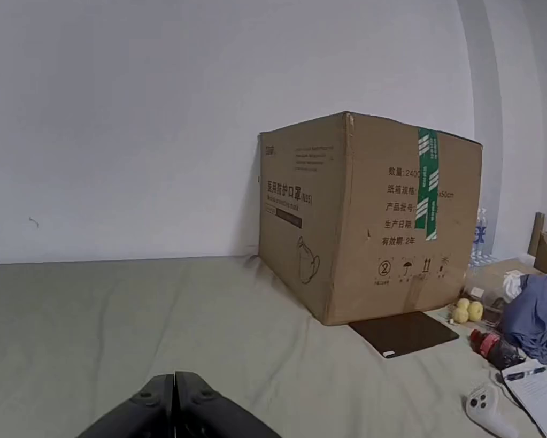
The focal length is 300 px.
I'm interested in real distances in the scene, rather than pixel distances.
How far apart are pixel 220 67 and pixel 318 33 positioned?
485mm

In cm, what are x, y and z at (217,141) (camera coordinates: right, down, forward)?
(-20.5, -30.1, 115.1)

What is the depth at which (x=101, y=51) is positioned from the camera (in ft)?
3.025

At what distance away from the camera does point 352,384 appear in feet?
1.654

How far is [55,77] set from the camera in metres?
0.871

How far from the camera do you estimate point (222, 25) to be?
1.070 meters

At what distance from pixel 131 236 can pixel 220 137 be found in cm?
52.6

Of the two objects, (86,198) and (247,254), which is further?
(247,254)

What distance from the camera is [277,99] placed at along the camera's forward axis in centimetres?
120.4

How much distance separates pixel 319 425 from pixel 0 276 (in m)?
1.100

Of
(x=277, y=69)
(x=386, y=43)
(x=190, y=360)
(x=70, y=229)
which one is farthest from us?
(x=386, y=43)

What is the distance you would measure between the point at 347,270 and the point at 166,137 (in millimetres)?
801

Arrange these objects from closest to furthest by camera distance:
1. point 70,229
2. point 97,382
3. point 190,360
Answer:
point 97,382
point 190,360
point 70,229

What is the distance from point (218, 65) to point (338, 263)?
34.29 inches

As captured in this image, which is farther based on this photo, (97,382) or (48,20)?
(48,20)

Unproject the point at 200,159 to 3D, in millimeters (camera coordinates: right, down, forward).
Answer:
(-274, -234, 1138)

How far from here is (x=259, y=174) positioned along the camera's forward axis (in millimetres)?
1234

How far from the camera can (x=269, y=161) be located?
112.7 cm

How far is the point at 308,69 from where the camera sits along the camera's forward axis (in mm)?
1228

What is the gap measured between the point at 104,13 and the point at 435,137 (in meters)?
1.208

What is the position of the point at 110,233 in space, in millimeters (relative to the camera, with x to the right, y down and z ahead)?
(-627, 51, 1062)

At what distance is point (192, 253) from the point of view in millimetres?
1193

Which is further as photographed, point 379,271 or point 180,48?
point 180,48
